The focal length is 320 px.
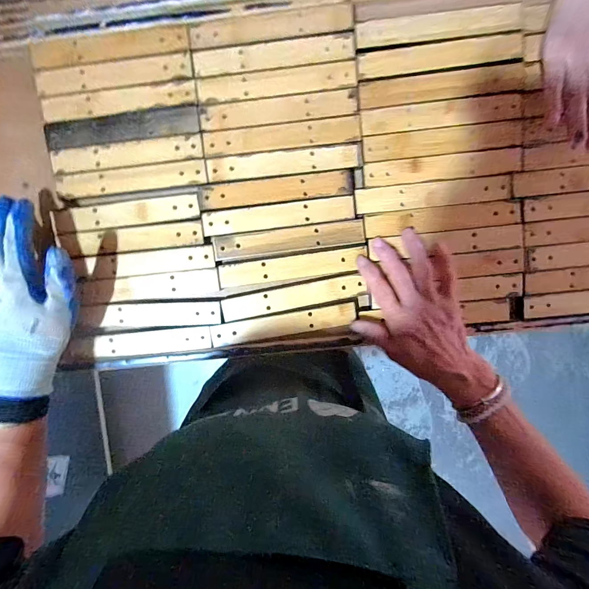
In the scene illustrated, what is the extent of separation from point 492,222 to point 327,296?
0.21 m

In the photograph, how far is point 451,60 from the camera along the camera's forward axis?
1.207 ft

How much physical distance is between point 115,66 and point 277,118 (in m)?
0.20

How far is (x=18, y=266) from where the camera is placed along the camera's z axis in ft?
1.08

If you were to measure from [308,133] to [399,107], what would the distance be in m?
0.11

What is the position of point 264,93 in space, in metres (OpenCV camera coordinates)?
(-0.035, -0.232, 0.371)

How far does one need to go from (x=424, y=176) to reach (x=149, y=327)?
1.257 feet

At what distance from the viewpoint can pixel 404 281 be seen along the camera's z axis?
1.210 feet

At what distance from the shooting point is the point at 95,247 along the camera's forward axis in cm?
38.6

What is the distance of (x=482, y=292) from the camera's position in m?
0.39

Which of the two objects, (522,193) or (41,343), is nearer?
(41,343)

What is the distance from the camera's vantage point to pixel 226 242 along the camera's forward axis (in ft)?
1.26

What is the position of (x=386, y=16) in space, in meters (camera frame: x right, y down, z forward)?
(0.102, -0.309, 0.362)

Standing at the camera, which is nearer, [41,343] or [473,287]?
[41,343]

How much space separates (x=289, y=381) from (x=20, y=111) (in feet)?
1.54

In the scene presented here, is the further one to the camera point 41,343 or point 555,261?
point 555,261

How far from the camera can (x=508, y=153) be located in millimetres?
374

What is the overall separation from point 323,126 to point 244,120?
0.301 feet

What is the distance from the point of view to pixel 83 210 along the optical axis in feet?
1.25

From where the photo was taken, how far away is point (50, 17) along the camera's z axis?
1.270 feet

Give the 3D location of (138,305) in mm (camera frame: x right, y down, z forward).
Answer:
(-197, 15, 395)
